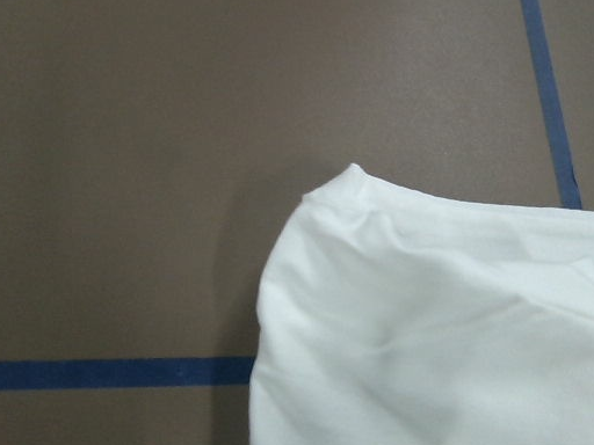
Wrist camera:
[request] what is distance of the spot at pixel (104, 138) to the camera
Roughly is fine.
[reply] 23 cm.
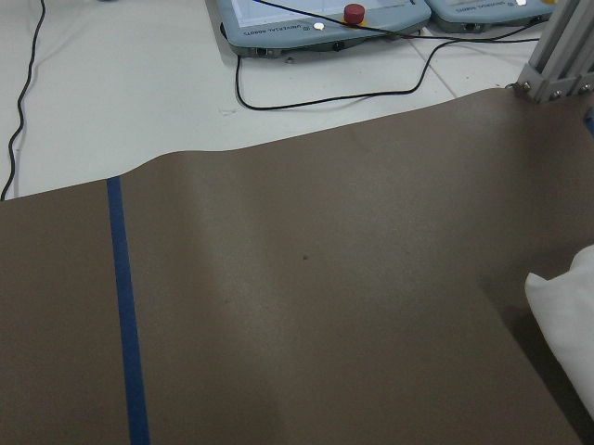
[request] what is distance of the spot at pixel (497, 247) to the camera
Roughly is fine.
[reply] 30 cm.
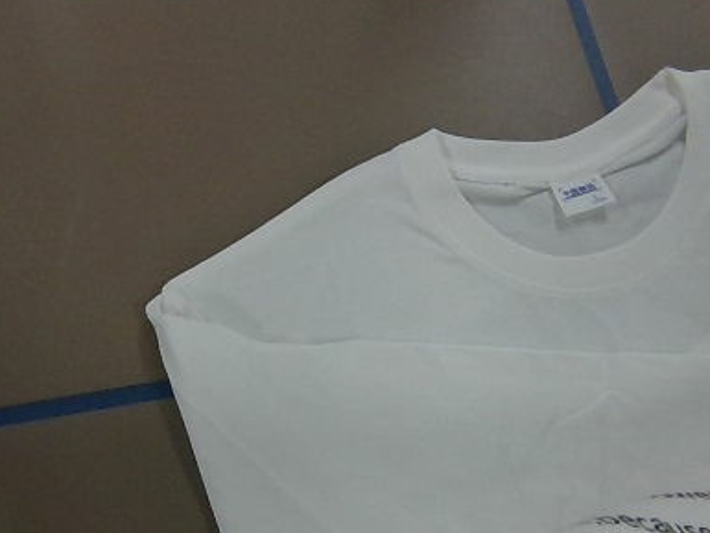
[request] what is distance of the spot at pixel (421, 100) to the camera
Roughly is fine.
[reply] 52 cm.
